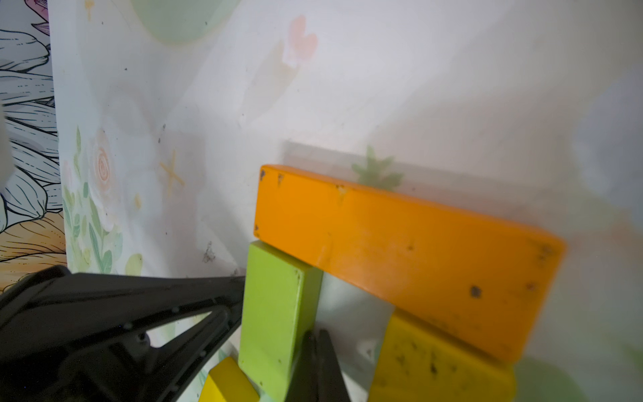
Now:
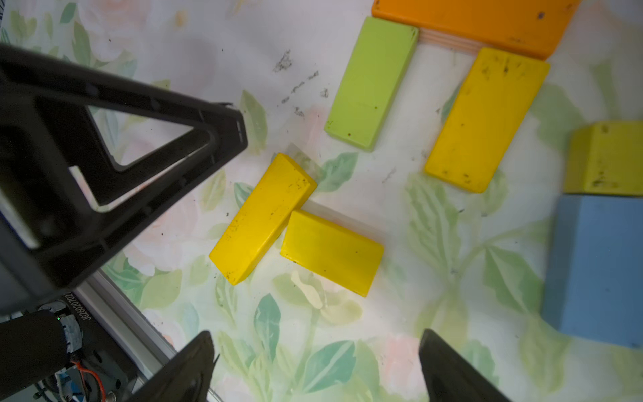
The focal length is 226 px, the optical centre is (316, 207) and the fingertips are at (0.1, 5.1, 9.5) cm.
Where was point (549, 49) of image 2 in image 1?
[507, 353]
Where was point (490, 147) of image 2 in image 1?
out of view
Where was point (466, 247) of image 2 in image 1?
out of view
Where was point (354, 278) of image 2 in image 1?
out of view
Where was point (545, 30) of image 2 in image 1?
[488, 321]
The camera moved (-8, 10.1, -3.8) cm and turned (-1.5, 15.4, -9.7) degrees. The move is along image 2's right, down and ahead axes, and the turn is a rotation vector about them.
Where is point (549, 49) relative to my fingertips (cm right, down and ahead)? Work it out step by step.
In image 1: (507, 353)
Lens distortion: small
With the camera's turn undone = (507, 353) rotated by (1.5, -15.4, 9.7) degrees = (398, 345)
Shift in y = 345 - 49 = 296 px
Pixels from centre = 345 - 207 = 138 px
Depth = (focal length * move down - pixels from centre * move ahead) / shift = (226 * 10.1 - 138 * (-3.8)) / 296 = (2282.6 - (-524.4)) / 296 = 2807 / 296 = 9.5 cm
Right of the camera: about 9.8 cm
Down from the camera: about -6.2 cm
Offset = (right, down, depth) - fingertips = (9.8, -6.2, 9.5) - (0.1, 5.1, 9.5) = (9.7, -11.3, 0.0) cm
Between the fingers? no
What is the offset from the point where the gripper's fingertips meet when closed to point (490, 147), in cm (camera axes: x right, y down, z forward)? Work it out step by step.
In image 1: out of view, so can't triangulate
Depth by eye: about 10.7 cm
Right of the camera: about 8.3 cm
Down from the camera: about -2.7 cm
Offset = (right, down, depth) - fingertips = (8.3, -2.7, 10.7) - (0.1, 5.1, 9.5) = (8.2, -7.8, 1.2) cm
Between the fingers? no
